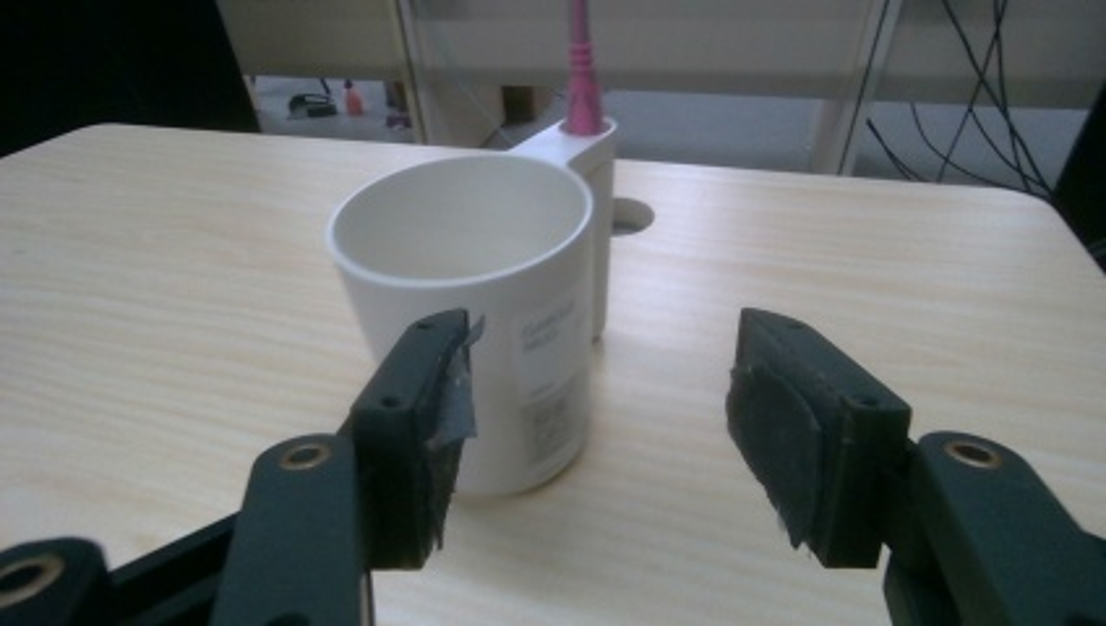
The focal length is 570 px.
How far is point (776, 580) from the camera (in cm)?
17.3
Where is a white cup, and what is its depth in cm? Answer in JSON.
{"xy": [465, 230], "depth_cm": 20.1}
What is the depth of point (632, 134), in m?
2.13
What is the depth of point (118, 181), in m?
0.44
